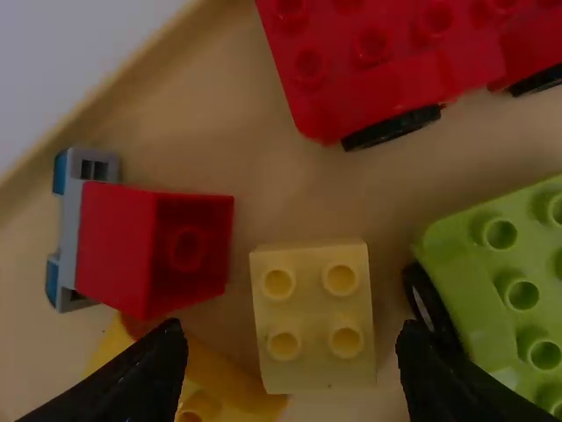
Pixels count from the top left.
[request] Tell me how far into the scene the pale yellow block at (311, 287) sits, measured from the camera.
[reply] 0.094 m.
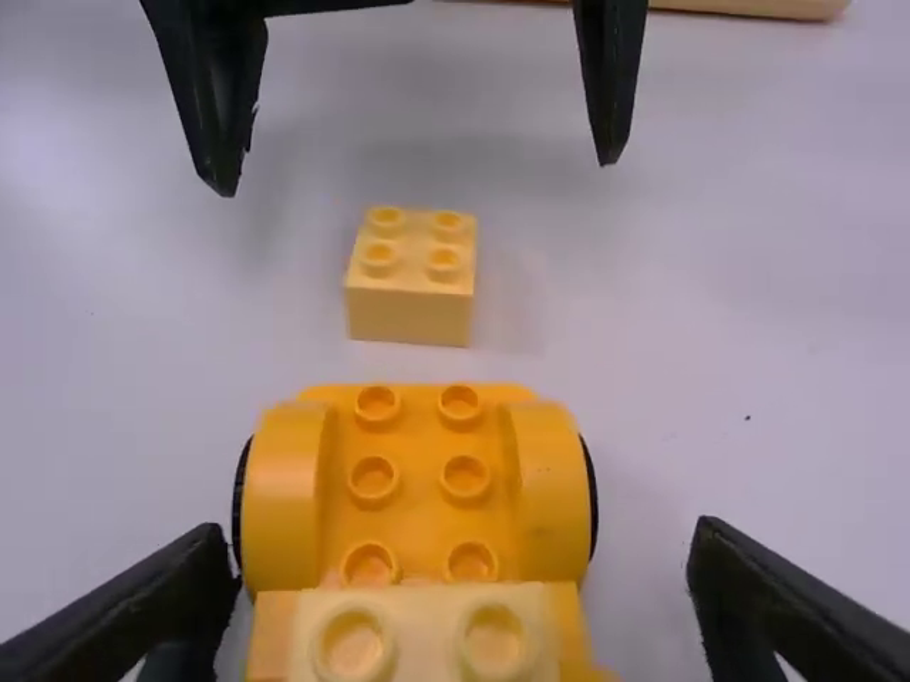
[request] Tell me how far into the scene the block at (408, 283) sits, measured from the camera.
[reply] 0.140 m.
